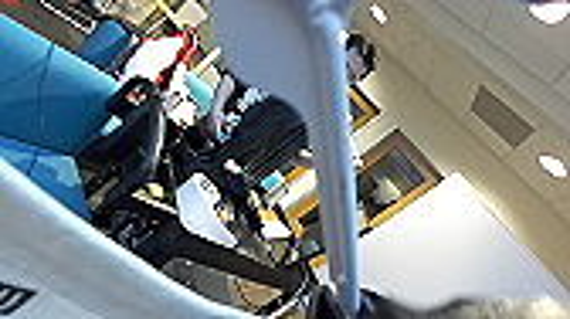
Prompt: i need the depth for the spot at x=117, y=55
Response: The depth is 1.69 m.

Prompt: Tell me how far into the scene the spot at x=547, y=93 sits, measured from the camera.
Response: The spot at x=547, y=93 sits about 2.14 m away.

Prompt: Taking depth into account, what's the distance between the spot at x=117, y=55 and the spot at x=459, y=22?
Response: Approximately 2.51 m.

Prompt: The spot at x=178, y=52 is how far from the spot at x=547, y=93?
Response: Estimated: 2.52 m.

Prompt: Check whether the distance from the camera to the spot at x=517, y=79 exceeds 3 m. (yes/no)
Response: no

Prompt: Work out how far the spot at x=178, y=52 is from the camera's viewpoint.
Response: Somewhere near 1.77 m.

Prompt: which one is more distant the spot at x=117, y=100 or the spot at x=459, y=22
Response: That would be the spot at x=459, y=22.

